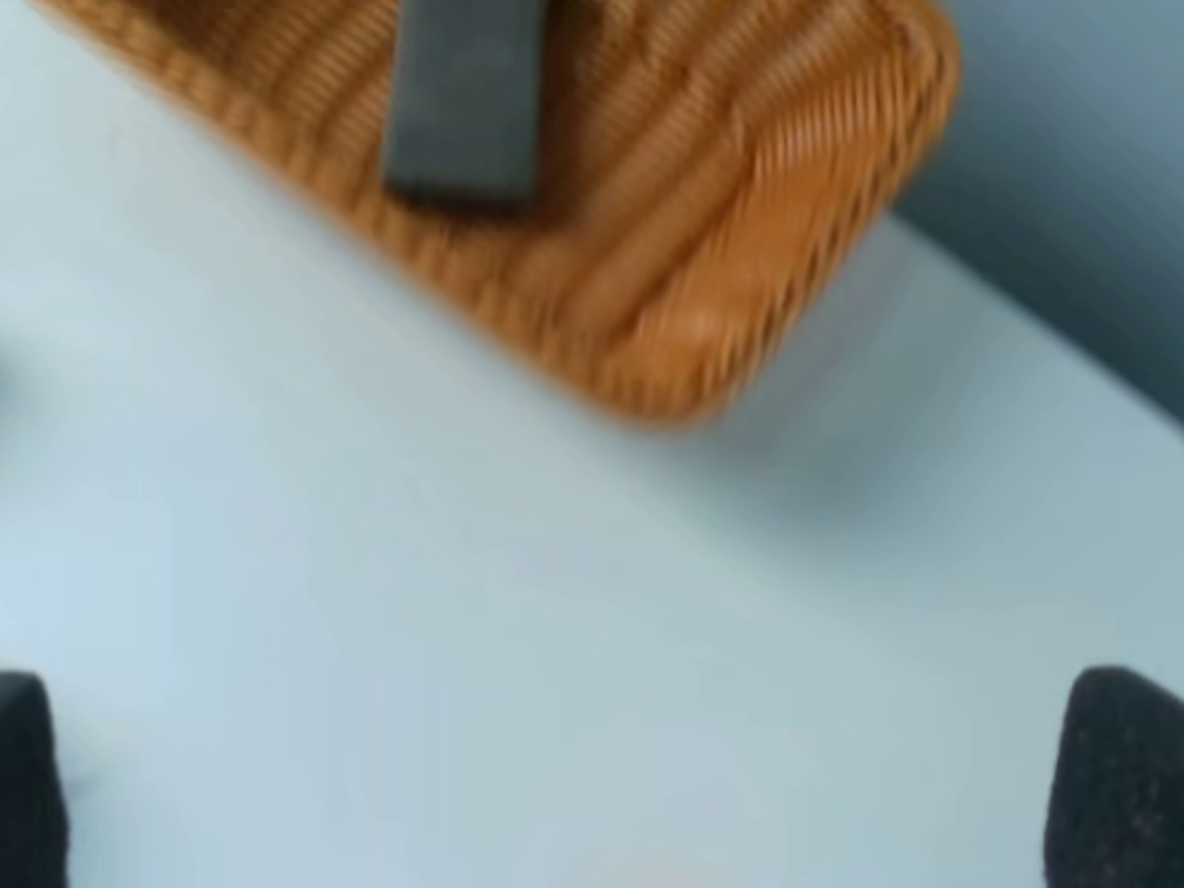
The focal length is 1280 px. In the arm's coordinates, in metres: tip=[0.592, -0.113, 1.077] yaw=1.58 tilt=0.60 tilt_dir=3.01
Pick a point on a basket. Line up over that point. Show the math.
Basket: at (753, 79)
Spot straight below the gripper: (390, 652)
Gap right in the image: about 0.131 m
Gap up in the image: about 0.213 m
Image right, in the arm's axes = (cos(yaw), sin(yaw)) = (cos(1.58), sin(1.58)) = (-0.009, 1.000)
Image up, in the arm's axes = (-sin(yaw), cos(yaw)) = (-1.000, -0.009)
Move = gap right * image right + gap up * image up = 0.131 * (-0.009, 1.000) + 0.213 * (-1.000, -0.009) = (-0.214, 0.129) m
New position = tip + move = (0.592, -0.113) + (-0.214, 0.129) = (0.378, 0.016) m
Length of the move = sqrt((-0.214)^2 + 0.129^2) = 0.250 m
Lined up already (within 0.02 m)? 0.250 >= 0.02, so no
